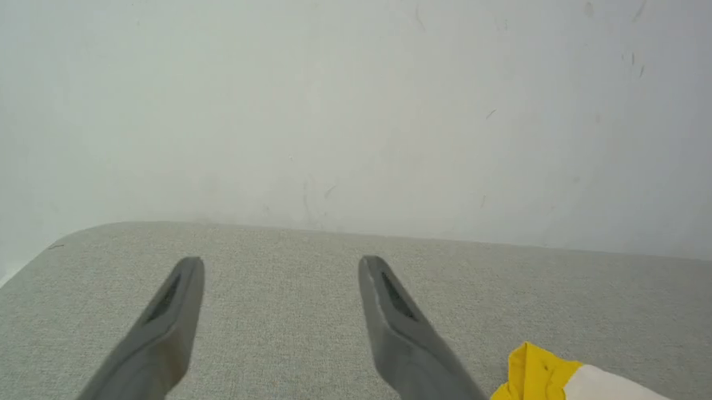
Which sits closer to the camera, the point at <315, 253> or the point at <47, 118>, in this frame? the point at <315, 253>
Q: distance between the point at <46, 86> and the point at <315, 253>? Give it in cm. Round it. 45 centimetres
How much distance separates the camera from the point at <228, 11>? Give it in cm. Round it. 47 centimetres
For this photo, is the point at <46, 86> or the point at <572, 303> closer to the camera? the point at <572, 303>
Checking: how far is the point at <39, 29> from my camera right now? Give it in cm. Round it. 46 centimetres
How far away does the point at <232, 190> sit from the point where this was shot? Give it in cm. Round it. 58 centimetres
